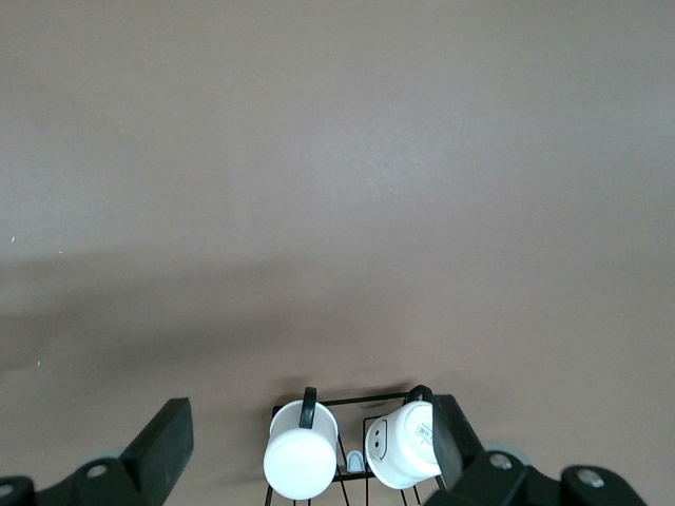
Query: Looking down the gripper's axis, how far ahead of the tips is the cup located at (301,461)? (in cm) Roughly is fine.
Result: About 29 centimetres, forward only.
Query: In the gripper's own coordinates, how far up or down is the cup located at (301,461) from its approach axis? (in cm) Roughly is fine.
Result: I'd say 22 centimetres down.
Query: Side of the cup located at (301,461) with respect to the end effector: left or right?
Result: Left, no doubt.
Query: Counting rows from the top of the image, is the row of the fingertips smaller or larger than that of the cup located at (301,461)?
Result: The row number is smaller for the fingertips.
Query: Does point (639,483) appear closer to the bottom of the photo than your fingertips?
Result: Yes.
